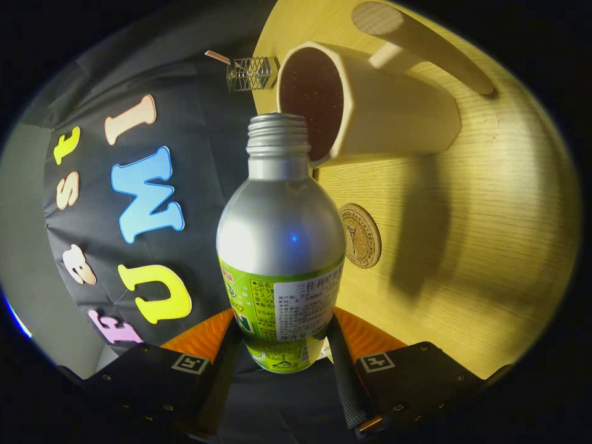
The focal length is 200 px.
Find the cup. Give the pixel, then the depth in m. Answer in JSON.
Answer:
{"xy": [372, 105], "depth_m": 0.063}

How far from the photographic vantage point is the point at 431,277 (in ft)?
0.530

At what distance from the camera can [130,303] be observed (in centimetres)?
59.2

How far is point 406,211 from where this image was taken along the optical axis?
18.2 cm

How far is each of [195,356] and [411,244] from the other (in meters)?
0.208

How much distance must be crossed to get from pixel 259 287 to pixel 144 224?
736 mm

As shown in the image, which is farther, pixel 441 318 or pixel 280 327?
pixel 441 318

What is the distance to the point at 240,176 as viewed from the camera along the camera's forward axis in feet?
2.085

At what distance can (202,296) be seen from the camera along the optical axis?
0.657 m

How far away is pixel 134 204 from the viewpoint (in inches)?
22.36

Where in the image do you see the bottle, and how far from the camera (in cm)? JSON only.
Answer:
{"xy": [280, 246], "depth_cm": 7.3}

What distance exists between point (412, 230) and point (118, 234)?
89.8cm

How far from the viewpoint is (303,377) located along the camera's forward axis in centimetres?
68.5

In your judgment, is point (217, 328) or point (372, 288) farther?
point (372, 288)

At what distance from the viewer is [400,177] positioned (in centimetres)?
17.7

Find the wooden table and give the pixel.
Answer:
(501, 216)

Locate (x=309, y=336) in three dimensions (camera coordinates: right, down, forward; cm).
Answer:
(0.9, 7.5, 9.9)

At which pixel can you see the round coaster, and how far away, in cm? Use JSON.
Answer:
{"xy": [361, 235], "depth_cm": 25.8}

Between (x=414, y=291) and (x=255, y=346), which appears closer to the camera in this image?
(x=255, y=346)

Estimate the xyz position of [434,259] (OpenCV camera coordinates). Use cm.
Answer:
(13.3, 4.0, 15.8)

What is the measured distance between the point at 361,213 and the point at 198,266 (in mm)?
613
